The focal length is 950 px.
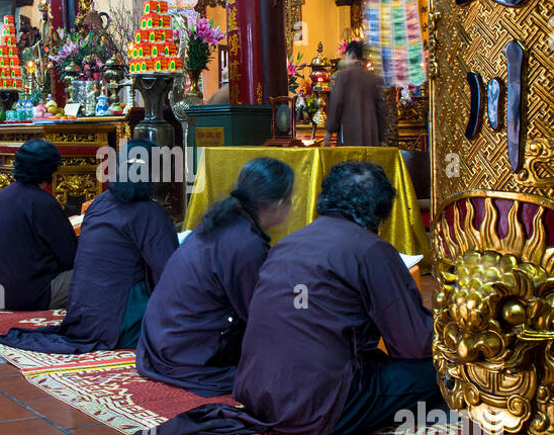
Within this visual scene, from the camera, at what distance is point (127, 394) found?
12.2 ft

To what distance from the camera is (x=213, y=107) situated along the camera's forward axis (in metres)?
7.17

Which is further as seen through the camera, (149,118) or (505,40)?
(149,118)

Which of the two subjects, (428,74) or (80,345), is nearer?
(428,74)

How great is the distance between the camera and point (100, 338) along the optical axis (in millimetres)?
4485

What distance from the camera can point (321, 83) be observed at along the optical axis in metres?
10.9

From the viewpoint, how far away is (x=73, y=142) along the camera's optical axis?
8.12m

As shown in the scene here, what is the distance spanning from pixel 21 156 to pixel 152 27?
238 centimetres

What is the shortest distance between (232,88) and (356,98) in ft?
4.01

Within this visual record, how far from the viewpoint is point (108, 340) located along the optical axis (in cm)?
451

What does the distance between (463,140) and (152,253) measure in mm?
3271

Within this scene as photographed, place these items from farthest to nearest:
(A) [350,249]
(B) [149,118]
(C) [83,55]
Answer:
(C) [83,55]
(B) [149,118]
(A) [350,249]

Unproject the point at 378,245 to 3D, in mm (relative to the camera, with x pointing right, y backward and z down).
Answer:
(322, -3157, 90)

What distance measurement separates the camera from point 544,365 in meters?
1.23

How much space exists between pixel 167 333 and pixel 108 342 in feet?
2.57

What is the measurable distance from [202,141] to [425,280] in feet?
6.63

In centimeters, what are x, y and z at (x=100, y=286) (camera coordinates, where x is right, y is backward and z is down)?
(-84, -449, 33)

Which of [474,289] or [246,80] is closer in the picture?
[474,289]

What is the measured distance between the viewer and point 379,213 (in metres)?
3.26

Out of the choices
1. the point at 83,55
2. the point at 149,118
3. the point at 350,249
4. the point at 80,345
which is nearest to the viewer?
the point at 350,249

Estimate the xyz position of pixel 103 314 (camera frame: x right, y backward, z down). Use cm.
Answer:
(-82, -448, 46)

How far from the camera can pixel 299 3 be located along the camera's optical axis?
8052 millimetres

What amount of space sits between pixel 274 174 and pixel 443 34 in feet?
7.76
